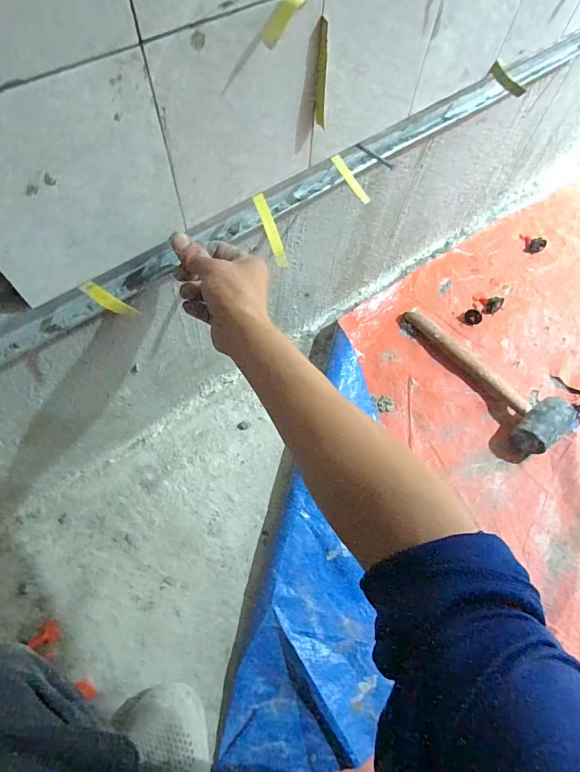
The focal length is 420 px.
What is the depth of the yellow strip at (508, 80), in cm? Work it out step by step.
Opposite edges: (492, 64), (522, 95)
Real size ≈ 5.5 cm
Size in the image = √((522 - 492)² + (95 - 64)²) = 43 px
Depth = focal length · real size / size in the image = 420 · 5.5 / 43 = 53.7 cm
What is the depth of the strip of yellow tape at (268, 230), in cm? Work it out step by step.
Opposite edges: (257, 194), (285, 267)
Real size ≈ 7.9 cm
Size in the image = √((285 - 257)² + (267 - 194)²) = 78 px
Depth = focal length · real size / size in the image = 420 · 7.9 / 78 = 42.5 cm
